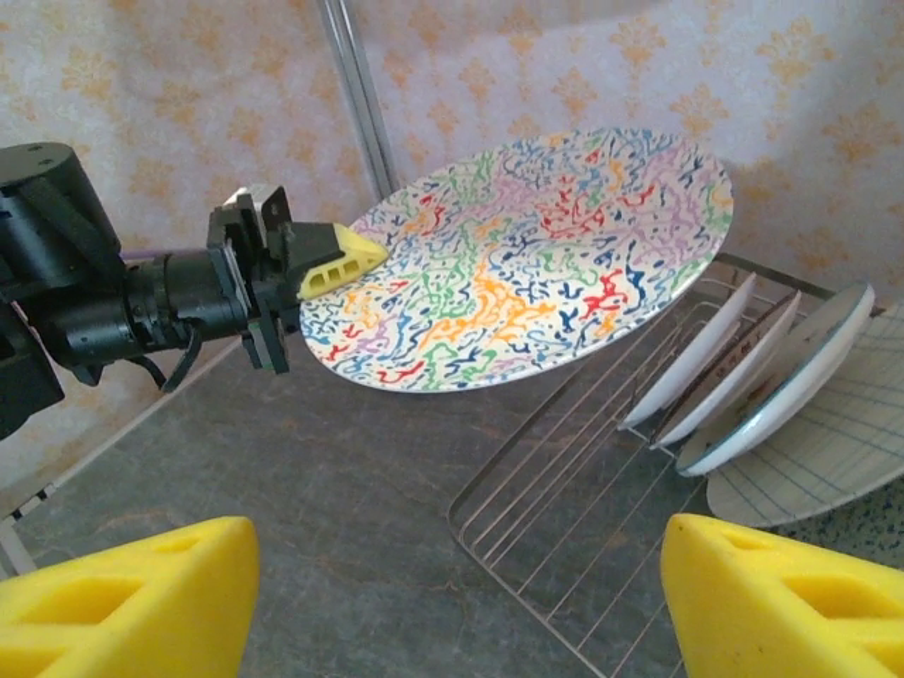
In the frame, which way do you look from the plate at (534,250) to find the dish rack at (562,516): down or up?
Down.

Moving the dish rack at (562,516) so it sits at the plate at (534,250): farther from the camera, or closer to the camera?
Closer.

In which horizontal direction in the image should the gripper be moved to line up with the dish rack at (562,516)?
Right.

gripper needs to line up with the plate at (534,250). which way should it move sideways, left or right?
Right.

